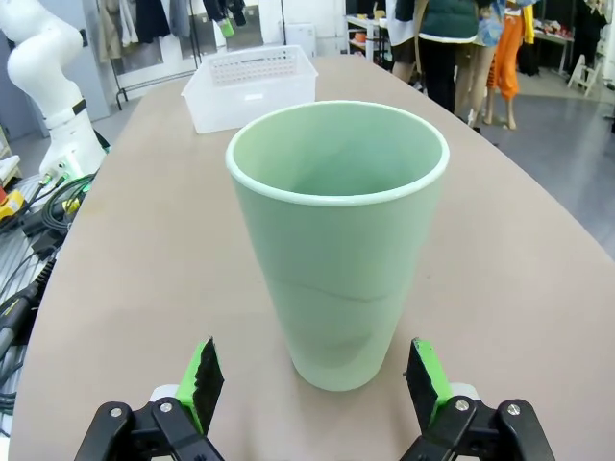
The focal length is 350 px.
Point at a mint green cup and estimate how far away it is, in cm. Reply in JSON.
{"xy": [338, 178], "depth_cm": 18.0}
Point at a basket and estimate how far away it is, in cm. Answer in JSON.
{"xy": [214, 93], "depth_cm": 47.4}
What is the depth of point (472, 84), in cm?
191.6
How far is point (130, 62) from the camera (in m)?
3.135
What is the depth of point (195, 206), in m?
0.380
